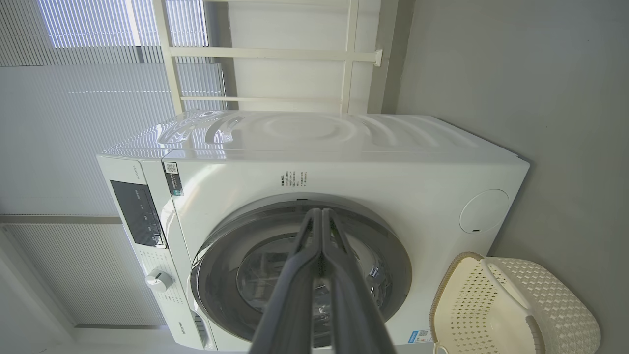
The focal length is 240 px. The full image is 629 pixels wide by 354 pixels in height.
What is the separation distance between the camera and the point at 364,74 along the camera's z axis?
1.12m

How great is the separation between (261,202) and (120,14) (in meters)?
1.12

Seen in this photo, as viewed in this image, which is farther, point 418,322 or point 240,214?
point 418,322

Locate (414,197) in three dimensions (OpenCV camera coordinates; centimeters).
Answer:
(18.8, 4.0, 44.8)

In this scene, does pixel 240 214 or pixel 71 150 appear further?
pixel 71 150

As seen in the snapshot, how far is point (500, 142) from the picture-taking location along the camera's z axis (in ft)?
1.75

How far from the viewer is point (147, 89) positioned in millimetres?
1063

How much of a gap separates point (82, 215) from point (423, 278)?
5.701ft

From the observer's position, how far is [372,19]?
101.2 cm

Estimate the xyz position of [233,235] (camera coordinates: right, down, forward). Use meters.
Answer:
(-0.138, 0.101, 0.411)

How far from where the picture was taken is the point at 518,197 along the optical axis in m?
0.49

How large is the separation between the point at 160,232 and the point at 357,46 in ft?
3.37

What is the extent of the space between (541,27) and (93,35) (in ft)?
4.89

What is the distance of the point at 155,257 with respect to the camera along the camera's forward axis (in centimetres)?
48.9

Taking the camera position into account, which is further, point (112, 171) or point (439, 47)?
point (439, 47)

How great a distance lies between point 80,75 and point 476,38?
151.4 cm

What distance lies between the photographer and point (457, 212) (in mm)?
472

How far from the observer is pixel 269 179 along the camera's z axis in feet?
1.39

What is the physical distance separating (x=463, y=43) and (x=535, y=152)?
0.39 metres

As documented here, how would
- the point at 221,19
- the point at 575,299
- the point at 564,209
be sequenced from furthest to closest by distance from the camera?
the point at 221,19, the point at 564,209, the point at 575,299

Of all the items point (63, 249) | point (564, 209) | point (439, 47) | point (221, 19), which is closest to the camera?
point (564, 209)

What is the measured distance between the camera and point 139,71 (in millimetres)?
1029

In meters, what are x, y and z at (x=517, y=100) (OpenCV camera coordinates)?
(0.427, -0.159, 0.492)
